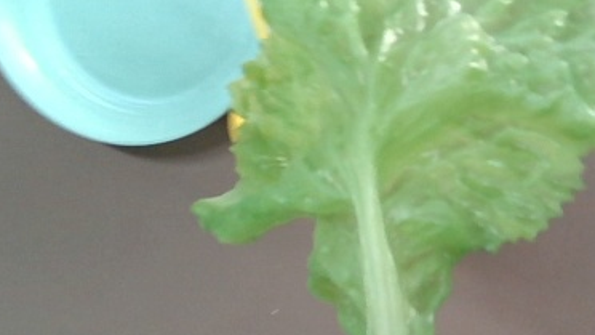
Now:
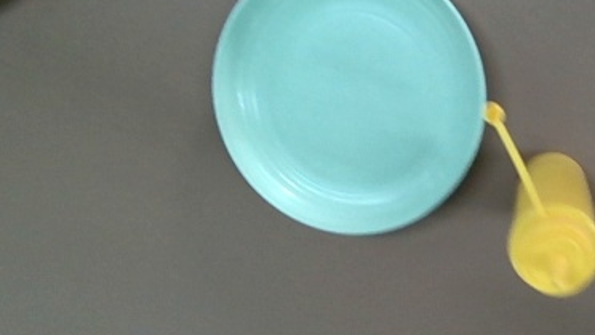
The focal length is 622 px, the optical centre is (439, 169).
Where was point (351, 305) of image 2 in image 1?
[119, 244]
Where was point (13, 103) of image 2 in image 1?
out of view
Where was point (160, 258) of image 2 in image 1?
out of view
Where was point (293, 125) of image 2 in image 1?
[74, 12]
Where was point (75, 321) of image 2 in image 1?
out of view
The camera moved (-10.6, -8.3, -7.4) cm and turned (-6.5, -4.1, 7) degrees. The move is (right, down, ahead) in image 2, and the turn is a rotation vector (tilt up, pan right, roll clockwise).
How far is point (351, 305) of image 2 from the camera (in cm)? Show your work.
Same point in image 1: (119, 244)
Lens distortion: small
With the camera's turn undone = (119, 244) rotated by (6.5, 4.1, -7) degrees = (183, 206)
Parallax in x = 183 - 351 = -168 px
Pixels from centre = 183 - 439 = -256 px
Depth = (focal length * move right - pixels from centre * move ahead) / parallax = (622 * (-10.6) - (-256) * (-7.4)) / (-168) = (-6593.2 - 1894.4) / (-168) = -8487.6 / (-168) = 50.5 cm
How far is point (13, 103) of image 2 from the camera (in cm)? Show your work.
Same point in image 1: out of view, so can't triangulate
Depth: about 50.9 cm
